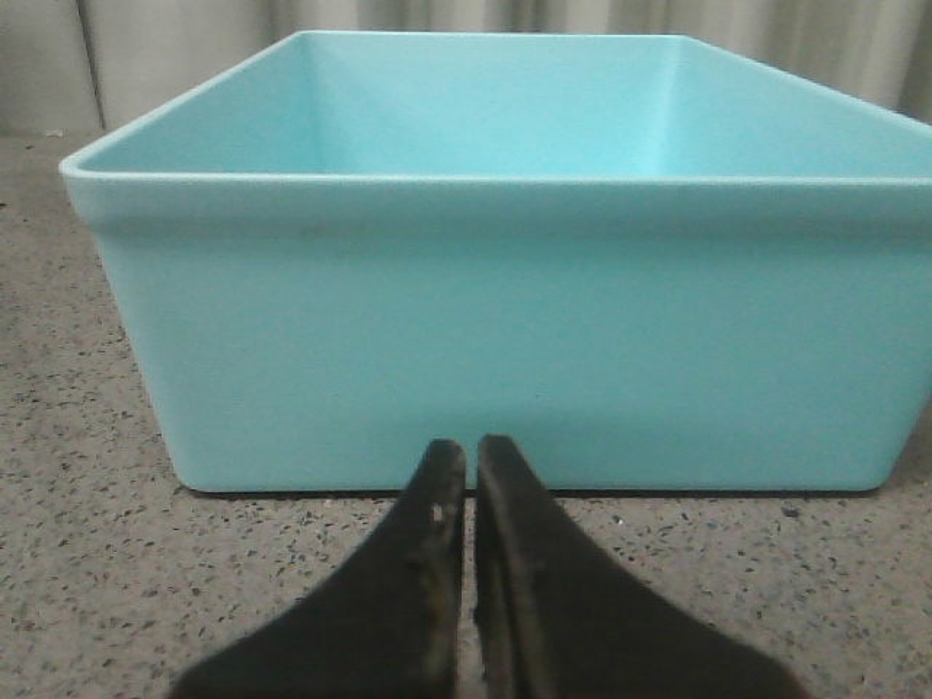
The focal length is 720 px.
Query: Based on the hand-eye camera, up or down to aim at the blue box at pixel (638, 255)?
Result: Up
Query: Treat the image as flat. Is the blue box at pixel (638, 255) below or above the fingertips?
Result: Above
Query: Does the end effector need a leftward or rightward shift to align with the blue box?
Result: Right
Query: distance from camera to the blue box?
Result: About 178 millimetres
